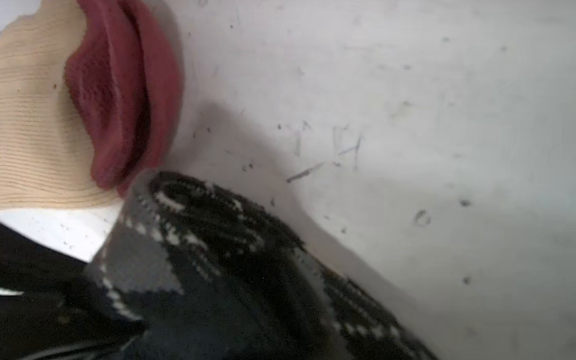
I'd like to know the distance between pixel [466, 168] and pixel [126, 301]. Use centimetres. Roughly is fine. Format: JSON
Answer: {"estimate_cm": 8}
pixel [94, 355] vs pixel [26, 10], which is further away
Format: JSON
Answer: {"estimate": "pixel [26, 10]"}
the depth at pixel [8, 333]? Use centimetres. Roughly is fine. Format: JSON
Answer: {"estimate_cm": 6}
